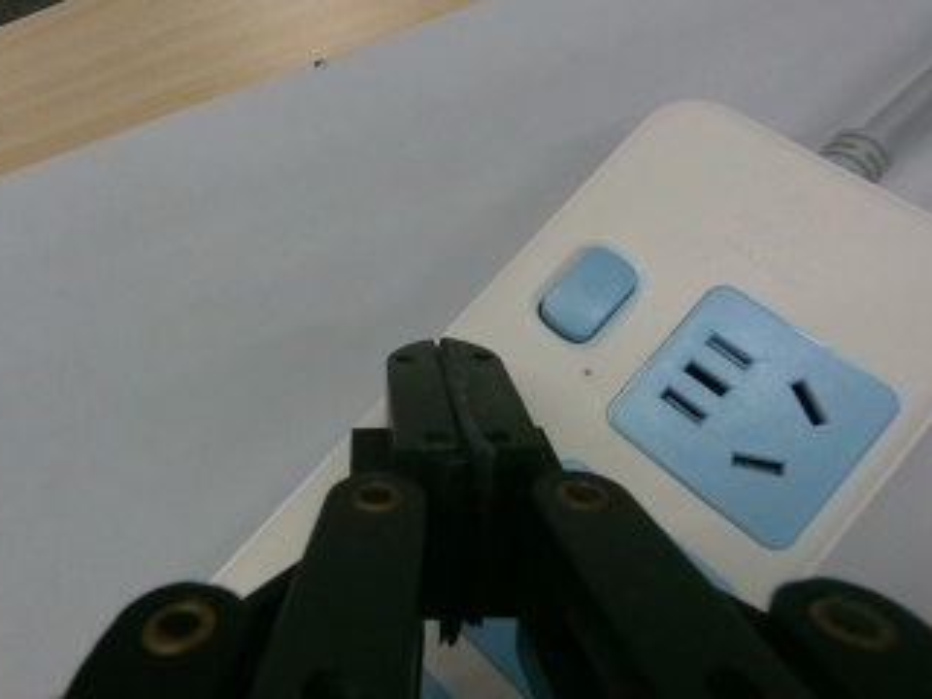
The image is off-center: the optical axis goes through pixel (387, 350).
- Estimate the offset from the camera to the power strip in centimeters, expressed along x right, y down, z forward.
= (7.0, -1.0, 11.0)
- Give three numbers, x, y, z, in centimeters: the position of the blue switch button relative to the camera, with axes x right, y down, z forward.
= (3.7, -1.0, 11.4)
